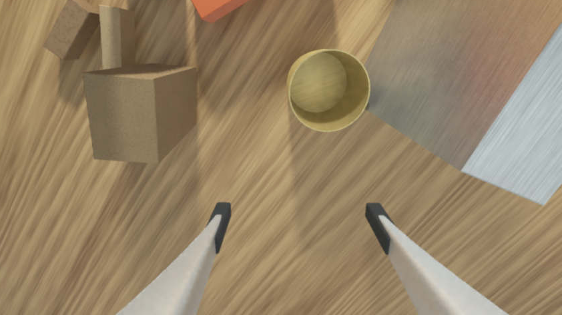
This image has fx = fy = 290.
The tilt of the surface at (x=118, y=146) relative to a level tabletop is 0 deg.
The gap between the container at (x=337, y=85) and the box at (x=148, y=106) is 104 millimetres.
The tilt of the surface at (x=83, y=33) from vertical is 0 deg.
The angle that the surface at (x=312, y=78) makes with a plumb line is 90 deg.
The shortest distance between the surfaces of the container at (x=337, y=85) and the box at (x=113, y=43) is 174 millimetres.
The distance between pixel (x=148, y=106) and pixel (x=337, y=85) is 215 millimetres.
